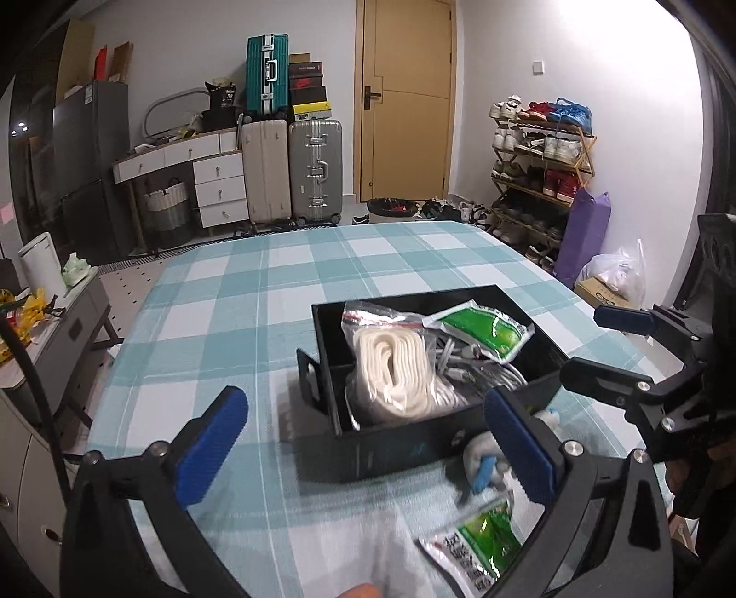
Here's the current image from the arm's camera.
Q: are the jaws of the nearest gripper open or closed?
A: they're open, with a wide gap between them.
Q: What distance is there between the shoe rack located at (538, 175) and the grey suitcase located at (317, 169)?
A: roughly 1.35 meters
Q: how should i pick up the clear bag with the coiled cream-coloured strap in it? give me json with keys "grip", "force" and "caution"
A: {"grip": "pinch the bag around the coiled strap from both sides", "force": "gentle to moderate", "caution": "lift it straight up so it doesn't snag the cables beside it"}
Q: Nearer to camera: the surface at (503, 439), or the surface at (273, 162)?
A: the surface at (503, 439)
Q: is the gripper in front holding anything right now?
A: no, there's nothing gripped between its two blue-padded fingers.
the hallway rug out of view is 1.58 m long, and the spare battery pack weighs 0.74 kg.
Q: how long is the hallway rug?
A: the hallway rug is 1.58 m long.
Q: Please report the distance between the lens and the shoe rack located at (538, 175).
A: roughly 1.28 meters
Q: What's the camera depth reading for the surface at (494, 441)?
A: roughly 0.16 meters
